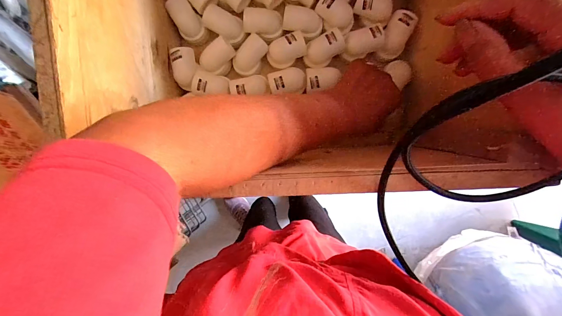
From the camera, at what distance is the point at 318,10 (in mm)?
376

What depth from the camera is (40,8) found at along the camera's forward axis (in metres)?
0.204

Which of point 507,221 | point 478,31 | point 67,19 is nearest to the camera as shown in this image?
point 478,31

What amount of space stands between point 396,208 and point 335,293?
40.18 inches

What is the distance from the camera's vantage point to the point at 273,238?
0.360 meters

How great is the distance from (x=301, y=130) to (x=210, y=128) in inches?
3.53

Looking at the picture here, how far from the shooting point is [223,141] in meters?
0.167

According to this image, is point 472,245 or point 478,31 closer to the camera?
point 478,31

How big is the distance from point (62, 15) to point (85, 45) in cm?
2.7

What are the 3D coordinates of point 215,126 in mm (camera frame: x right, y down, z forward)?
(-39, -19, 165)

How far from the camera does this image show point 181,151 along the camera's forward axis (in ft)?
0.485

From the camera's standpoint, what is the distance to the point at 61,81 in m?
0.213

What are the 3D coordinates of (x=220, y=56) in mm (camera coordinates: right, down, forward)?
(-86, -144, 392)

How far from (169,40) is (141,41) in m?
0.076

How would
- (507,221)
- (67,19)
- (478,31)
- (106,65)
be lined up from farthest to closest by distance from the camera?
(507,221) > (106,65) > (67,19) > (478,31)

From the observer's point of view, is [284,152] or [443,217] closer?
[284,152]

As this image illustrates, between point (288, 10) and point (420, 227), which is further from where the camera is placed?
point (420, 227)

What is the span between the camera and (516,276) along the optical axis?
0.679 m

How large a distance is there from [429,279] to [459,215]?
0.369 metres

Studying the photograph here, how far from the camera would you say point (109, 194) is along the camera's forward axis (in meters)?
0.115

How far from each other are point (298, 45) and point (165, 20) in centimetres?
18.9

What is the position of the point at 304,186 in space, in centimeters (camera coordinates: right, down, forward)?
(1.8, 2.3, 21.7)

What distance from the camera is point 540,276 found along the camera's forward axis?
0.638 m
